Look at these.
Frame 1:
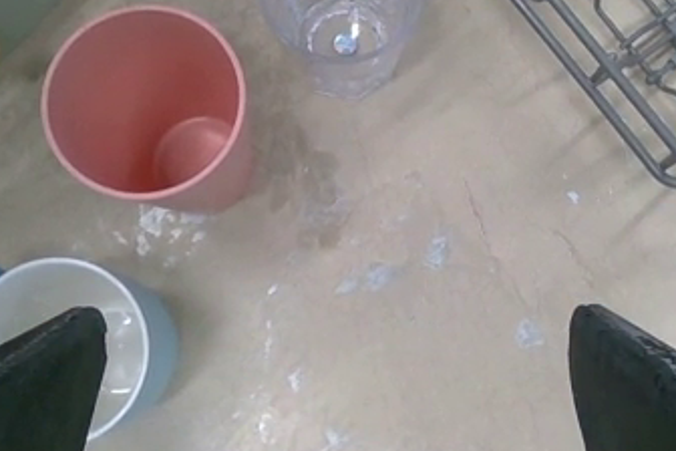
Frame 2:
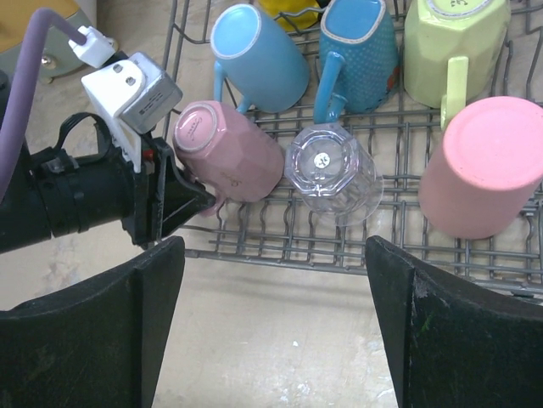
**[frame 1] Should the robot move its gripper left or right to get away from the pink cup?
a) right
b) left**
a) right

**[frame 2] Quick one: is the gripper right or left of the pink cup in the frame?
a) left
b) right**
a) left

